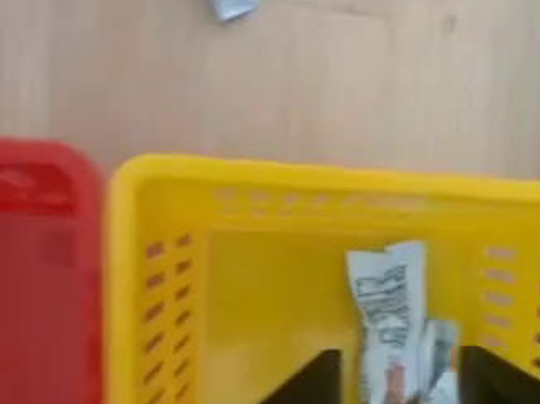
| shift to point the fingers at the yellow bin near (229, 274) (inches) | 1.8 left, 0.0 up |
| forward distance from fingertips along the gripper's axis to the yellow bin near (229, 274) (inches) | 2.1 |
